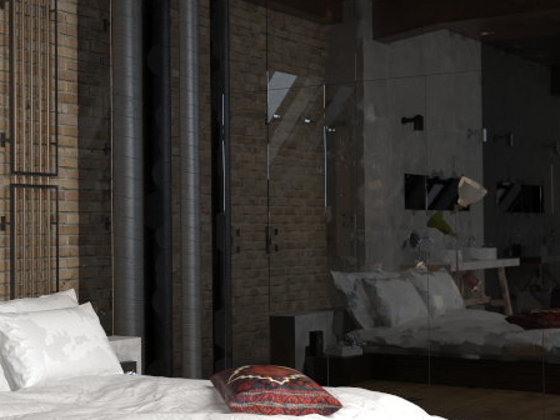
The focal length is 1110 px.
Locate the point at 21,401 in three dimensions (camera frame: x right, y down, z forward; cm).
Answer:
(-107, 79, 452)

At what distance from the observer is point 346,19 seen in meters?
6.76

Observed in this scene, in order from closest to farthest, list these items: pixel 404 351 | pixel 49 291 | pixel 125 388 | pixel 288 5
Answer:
pixel 125 388, pixel 49 291, pixel 404 351, pixel 288 5

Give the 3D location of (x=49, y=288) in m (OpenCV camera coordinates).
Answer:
(-1.27, 0.43, 6.05)

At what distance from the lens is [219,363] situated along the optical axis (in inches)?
284

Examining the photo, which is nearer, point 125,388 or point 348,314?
point 125,388

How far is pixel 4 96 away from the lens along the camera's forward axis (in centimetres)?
578

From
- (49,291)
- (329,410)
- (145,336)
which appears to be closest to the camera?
(329,410)

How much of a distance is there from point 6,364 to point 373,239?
2468 mm

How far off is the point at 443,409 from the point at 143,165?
261 cm

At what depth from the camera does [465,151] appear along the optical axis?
6363 millimetres

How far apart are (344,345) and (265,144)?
4.46ft

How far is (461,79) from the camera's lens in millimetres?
6379

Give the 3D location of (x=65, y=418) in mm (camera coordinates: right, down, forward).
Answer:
(-810, 786, 4146)

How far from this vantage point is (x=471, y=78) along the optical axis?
6350 mm

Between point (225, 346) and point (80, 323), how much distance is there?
188 cm

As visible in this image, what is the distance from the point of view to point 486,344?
629 centimetres

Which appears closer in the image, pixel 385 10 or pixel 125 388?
pixel 125 388

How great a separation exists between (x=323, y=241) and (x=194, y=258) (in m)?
0.85

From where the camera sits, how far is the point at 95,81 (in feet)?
21.1

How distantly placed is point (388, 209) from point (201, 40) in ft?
5.74

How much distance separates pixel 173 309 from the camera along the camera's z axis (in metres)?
7.40
